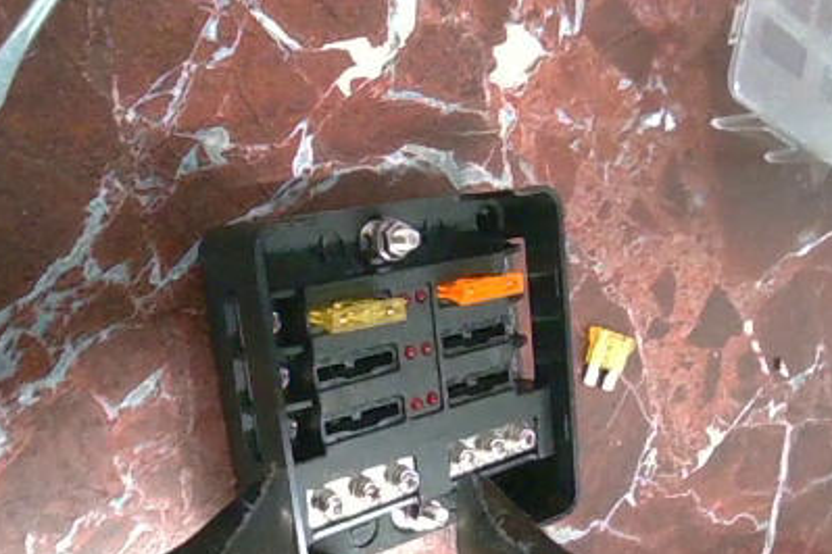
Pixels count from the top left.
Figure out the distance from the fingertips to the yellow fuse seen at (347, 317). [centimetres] 4.1
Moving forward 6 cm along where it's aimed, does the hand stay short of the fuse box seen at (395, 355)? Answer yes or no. no
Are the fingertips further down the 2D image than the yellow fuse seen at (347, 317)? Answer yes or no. yes
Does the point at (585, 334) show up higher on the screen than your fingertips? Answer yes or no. yes
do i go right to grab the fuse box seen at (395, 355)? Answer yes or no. yes
